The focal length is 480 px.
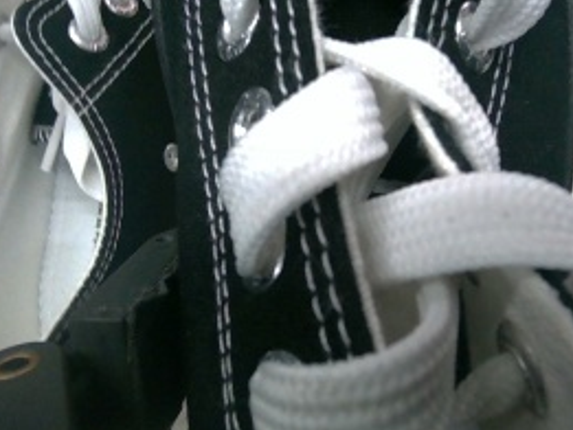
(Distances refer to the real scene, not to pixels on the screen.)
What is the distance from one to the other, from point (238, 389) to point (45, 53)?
11.2 centimetres

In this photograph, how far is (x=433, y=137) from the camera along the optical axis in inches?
2.32

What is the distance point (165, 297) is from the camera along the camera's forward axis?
0.073 metres

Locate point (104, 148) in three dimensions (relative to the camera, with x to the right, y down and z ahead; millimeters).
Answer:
(-49, -18, 138)

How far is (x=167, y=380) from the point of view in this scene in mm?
73

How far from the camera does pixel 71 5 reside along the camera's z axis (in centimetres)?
13.5

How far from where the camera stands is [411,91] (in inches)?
2.22

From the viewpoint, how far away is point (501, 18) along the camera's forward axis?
0.068 meters

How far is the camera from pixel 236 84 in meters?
0.059

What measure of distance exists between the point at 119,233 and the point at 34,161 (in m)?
0.067

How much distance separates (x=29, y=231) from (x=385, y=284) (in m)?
0.157

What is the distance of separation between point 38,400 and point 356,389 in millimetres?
37

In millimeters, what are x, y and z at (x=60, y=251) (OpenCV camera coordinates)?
(-81, 13, 184)

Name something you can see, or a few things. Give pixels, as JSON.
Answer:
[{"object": "white laces", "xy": [429, 246]}]

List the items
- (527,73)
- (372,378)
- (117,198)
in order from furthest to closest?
(117,198)
(527,73)
(372,378)

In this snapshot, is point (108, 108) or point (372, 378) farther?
point (108, 108)

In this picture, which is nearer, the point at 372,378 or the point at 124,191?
the point at 372,378

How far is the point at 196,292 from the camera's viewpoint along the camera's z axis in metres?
0.065
